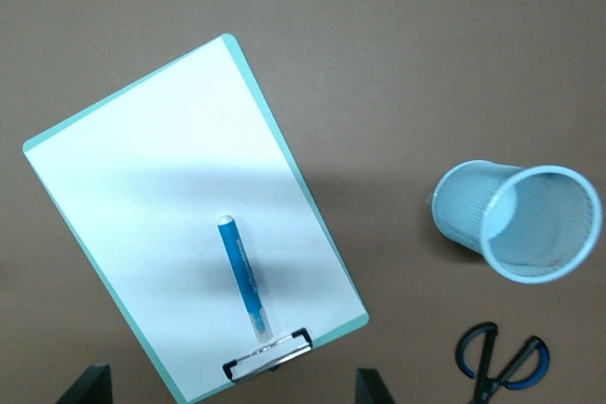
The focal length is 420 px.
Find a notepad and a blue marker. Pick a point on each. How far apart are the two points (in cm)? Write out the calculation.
Notepad: at (184, 149), depth ≈ 38.6 cm
Blue marker: at (227, 226), depth ≈ 38.7 cm
Offset across the image ≈ 8.1 cm
Depth offset = 38.7 - 38.6 = 0.1 cm
Straight-line distance = √(offset across the image² + depth offset²) = √(8.1² + 0.1²) = 8.1 cm
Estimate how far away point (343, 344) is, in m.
0.431
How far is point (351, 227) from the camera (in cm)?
40.5
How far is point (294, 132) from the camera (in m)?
0.386
